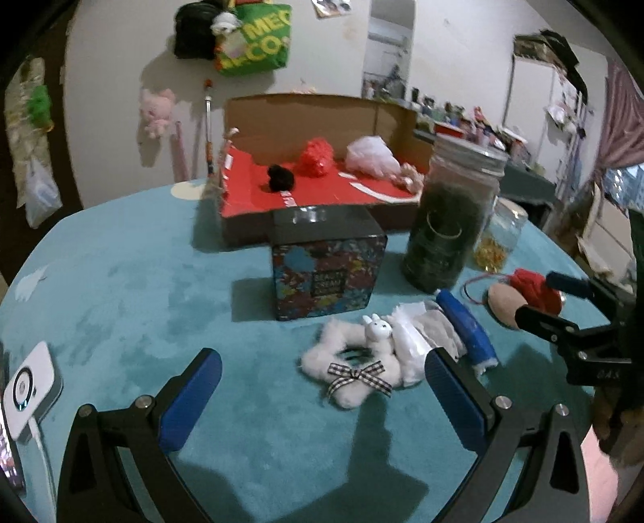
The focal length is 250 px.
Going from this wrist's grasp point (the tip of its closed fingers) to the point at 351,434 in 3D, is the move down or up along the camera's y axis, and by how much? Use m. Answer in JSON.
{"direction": "down", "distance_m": 0.048}

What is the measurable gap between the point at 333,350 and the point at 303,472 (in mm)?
72

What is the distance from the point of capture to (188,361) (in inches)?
5.28

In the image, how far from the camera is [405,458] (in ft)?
0.332

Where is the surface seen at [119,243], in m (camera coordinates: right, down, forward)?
(-0.245, -0.044, 0.222)

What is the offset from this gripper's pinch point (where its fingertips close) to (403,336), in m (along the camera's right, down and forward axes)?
(0.049, 0.000, 0.009)

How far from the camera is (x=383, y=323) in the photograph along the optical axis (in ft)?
0.476

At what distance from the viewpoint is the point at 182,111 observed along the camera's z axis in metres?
0.866

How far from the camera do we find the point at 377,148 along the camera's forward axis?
36.7 centimetres

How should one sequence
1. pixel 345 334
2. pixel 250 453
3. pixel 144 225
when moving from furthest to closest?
1. pixel 144 225
2. pixel 345 334
3. pixel 250 453

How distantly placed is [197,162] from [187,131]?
0.186 metres

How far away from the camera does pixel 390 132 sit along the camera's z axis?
423 millimetres

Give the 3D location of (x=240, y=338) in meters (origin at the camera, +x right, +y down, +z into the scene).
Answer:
(-0.054, 0.038, 0.152)

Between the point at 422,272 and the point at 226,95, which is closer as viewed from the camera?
the point at 422,272

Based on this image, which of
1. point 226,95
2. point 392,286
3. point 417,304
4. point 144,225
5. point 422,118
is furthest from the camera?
point 422,118

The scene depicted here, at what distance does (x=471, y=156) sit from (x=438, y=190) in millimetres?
36

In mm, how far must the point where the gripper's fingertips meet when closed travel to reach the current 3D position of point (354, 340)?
25

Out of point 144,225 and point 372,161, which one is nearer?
point 144,225

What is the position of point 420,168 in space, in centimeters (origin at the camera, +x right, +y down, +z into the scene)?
(18.5, -21.0, 40.9)

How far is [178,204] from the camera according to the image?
29.2cm

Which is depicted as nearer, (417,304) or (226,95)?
(417,304)

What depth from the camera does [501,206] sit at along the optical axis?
7.64 inches

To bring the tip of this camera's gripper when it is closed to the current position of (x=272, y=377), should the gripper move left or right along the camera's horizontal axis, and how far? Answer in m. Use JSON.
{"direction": "left", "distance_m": 0.029}

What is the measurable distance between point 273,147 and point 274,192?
141 millimetres

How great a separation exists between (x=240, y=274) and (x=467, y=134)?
1.485 m

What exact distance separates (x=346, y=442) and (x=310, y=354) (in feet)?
0.182

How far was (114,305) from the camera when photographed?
156mm
